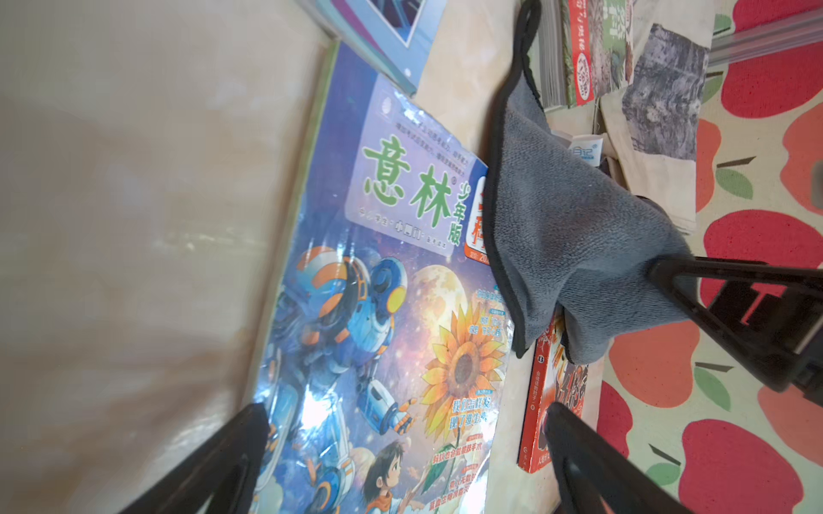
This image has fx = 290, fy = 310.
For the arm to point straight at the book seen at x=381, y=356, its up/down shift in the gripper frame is 0.9 inches down.
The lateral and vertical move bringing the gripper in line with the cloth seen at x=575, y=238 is 4.6 inches to the right and 0.2 inches up.
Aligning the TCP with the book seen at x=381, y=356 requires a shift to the left.
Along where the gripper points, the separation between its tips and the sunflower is 3.2 inches.
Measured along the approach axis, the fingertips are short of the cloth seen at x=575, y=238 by 4.7 inches.
